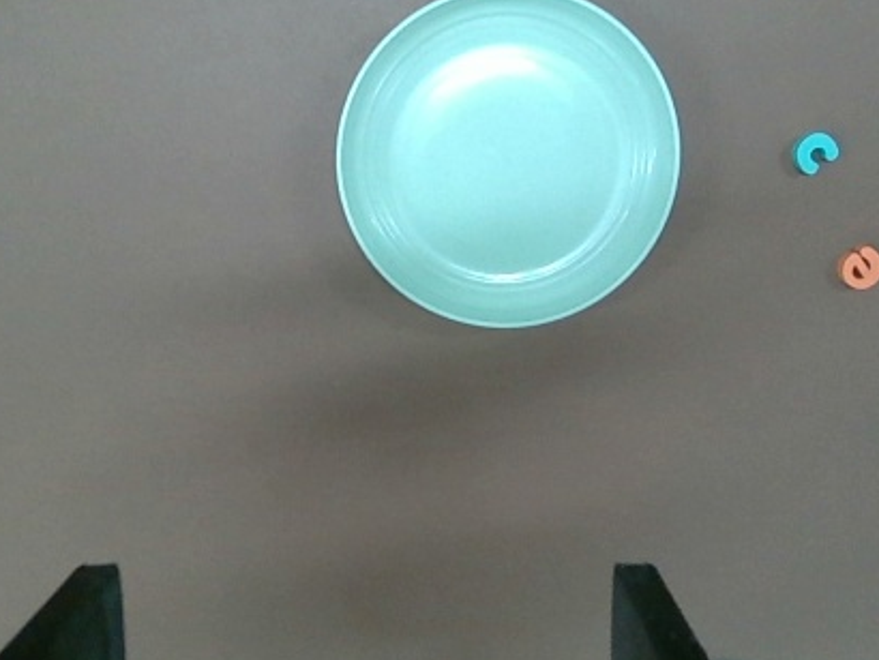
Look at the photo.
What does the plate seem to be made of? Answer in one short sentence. The plate seems to be made of smooth, shiny plastic or glazed ceramic.
What is the distance between the camera and the green plate seen at <504, 155>? 49.1 cm
Tell me which way, left or right, the TCP should go for the green plate seen at <504, 155>. right
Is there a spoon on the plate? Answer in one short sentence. No, there is no spoon on the plate.
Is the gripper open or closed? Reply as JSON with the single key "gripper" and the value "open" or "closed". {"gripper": "open"}
